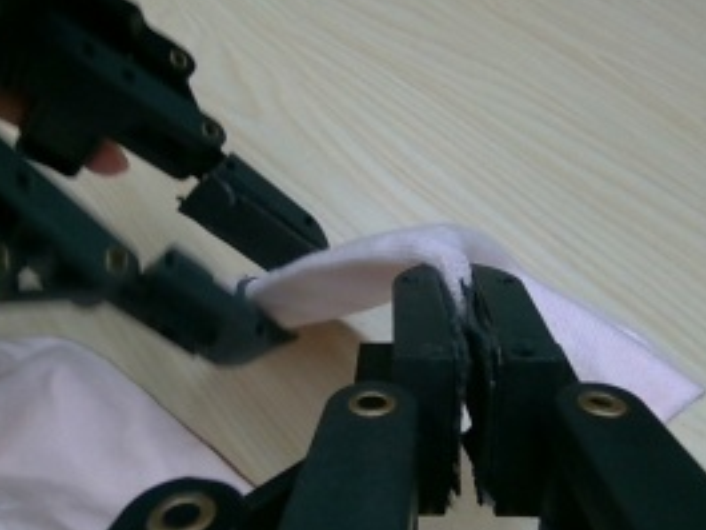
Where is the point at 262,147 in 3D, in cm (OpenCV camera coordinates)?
(-4.5, -6.0, 30.1)

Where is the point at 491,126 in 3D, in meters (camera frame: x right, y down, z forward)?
(0.075, -0.074, 0.308)

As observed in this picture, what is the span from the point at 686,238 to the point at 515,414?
0.237 meters

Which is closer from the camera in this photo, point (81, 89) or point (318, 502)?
point (318, 502)

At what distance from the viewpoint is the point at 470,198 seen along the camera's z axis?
0.915ft

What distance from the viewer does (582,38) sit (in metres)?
0.353

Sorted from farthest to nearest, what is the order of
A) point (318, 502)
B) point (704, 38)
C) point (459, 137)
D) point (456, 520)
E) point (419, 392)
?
point (704, 38) → point (459, 137) → point (456, 520) → point (419, 392) → point (318, 502)

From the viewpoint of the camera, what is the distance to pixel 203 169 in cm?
17.0

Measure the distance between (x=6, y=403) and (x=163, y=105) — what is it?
13.9 centimetres

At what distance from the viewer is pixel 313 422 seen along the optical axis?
0.711 feet

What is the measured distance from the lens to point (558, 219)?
0.885 ft

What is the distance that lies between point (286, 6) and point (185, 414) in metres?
0.269

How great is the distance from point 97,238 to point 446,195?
18.3 centimetres

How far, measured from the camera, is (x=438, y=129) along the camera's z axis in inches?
12.09

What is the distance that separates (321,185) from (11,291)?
0.178 meters

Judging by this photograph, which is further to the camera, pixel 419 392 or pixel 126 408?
pixel 126 408

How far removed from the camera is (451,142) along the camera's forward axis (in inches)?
11.88

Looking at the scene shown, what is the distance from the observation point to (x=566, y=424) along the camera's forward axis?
0.063 metres

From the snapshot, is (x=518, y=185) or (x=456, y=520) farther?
(x=518, y=185)

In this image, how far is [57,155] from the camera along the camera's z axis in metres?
0.168

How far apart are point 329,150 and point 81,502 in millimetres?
188

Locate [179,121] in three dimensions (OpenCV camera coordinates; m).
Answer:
(-0.046, -0.038, 0.159)

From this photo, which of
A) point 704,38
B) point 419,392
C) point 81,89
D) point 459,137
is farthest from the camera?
point 704,38
